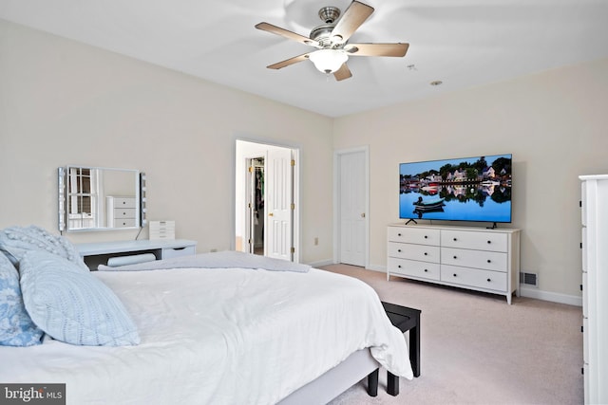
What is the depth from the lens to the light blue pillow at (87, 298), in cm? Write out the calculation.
Edge pixels: (27, 251), (131, 345)
Real size across the line of sight ≈ 43.7 cm
Size in the image = √((131 - 27)² + (345 - 251)²) = 140 px
Focal length ≈ 340 px
Depth = focal length × real size / size in the image = 340 × 43.7 / 140 = 106.1 cm
